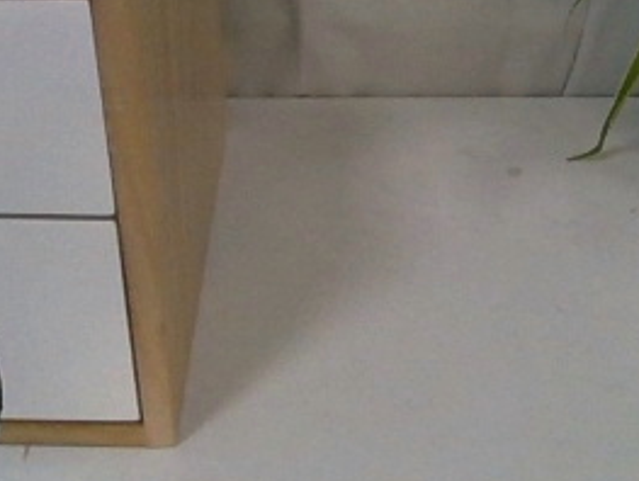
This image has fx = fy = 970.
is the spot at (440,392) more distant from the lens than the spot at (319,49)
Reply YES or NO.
NO

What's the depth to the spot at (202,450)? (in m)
0.407 m

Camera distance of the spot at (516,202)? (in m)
0.557 m

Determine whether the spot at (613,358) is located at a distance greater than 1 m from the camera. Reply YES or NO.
NO

